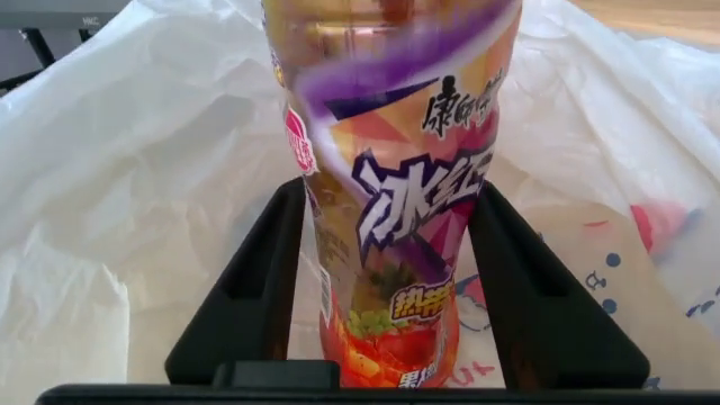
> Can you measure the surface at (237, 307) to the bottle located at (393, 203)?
4.1 cm
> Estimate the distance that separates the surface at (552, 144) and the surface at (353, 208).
12.0 cm
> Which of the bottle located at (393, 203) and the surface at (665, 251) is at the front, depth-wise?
the bottle located at (393, 203)
